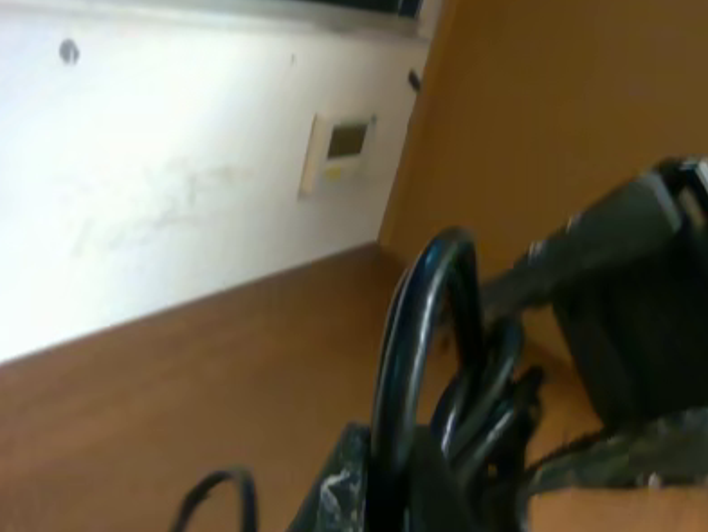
Say the depth of point (x=139, y=449). (in mm) Leave out the unit.
594
Please report the distance between the lens and point (x=348, y=379). (in mm) Leave out the unit.
754
Checking: how far is point (x=238, y=404) from my camera right now in mm? Leave out the unit.
674
Give me the range from the camera to point (x=136, y=314). (in mm) Leave out the unit.
757
What's the range from the camera to point (x=251, y=228) in mm? Leave out the unit.
837
When you look at this photo, can you tell me which of the two, point (x=247, y=307) or point (x=8, y=332), is positioned farther away from the camera that took it?
point (x=247, y=307)
